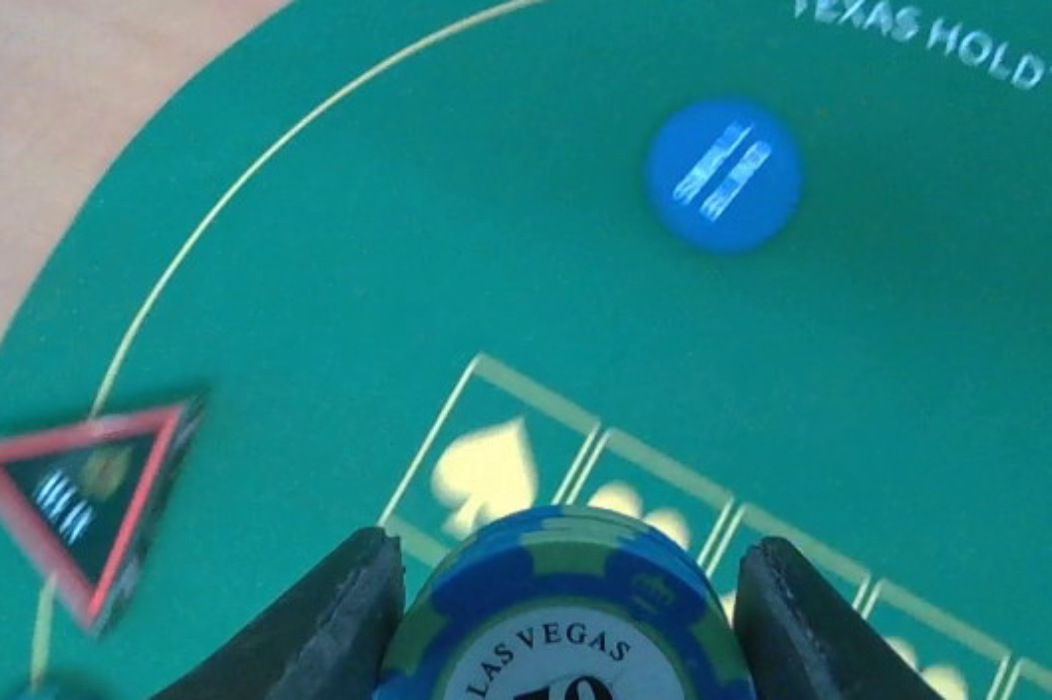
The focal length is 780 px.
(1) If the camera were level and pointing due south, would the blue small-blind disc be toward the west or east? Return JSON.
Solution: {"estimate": "west"}
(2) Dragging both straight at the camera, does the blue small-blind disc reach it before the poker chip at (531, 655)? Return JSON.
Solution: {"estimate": "no"}
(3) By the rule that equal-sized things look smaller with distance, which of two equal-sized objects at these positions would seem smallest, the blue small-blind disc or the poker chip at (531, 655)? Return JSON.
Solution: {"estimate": "the blue small-blind disc"}
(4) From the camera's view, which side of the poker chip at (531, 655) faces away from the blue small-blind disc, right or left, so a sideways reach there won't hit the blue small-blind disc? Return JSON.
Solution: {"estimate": "left"}
